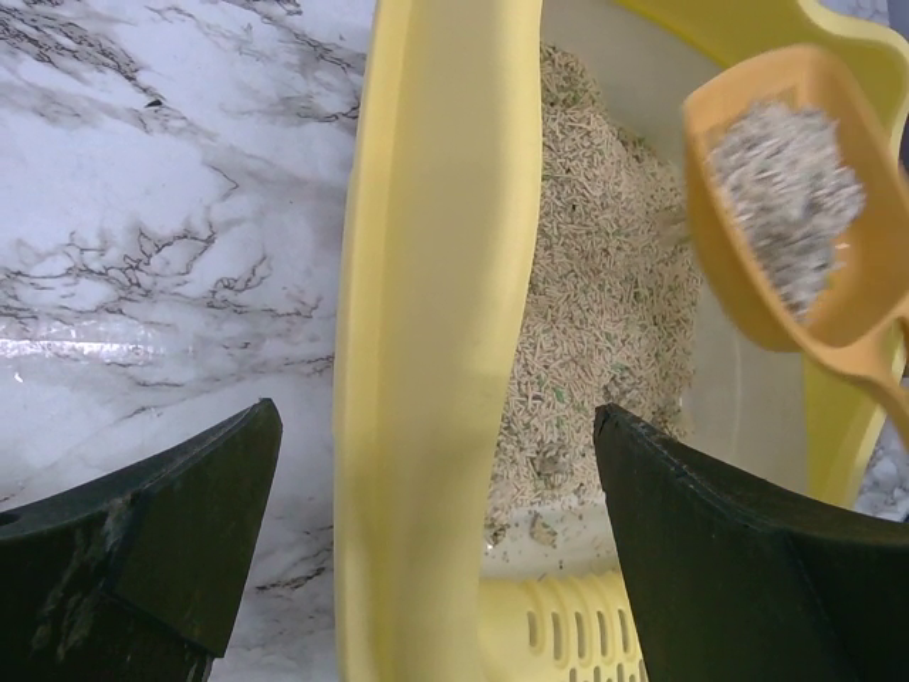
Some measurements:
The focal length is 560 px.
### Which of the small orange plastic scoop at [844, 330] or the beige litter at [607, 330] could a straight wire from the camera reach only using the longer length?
the beige litter

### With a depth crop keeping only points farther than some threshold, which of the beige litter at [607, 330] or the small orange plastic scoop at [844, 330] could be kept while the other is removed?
the beige litter

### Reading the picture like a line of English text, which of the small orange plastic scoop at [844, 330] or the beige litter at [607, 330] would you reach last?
the small orange plastic scoop

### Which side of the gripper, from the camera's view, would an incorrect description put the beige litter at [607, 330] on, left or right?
left

